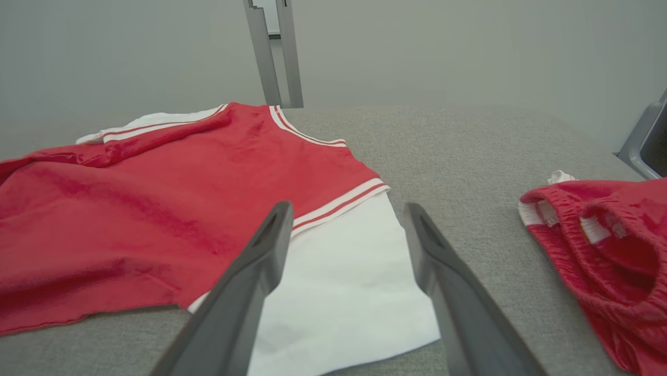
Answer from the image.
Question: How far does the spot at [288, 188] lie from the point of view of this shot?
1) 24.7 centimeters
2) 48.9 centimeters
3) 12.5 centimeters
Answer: 1)

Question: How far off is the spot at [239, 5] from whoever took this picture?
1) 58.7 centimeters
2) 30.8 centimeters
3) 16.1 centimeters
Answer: 1)

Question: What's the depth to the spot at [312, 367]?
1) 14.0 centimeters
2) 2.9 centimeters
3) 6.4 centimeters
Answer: 1)

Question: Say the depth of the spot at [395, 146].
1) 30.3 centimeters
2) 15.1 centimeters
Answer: 1)

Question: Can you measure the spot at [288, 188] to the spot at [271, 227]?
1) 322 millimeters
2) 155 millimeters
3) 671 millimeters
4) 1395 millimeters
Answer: 2)

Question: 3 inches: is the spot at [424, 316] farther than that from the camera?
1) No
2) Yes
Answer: 2)

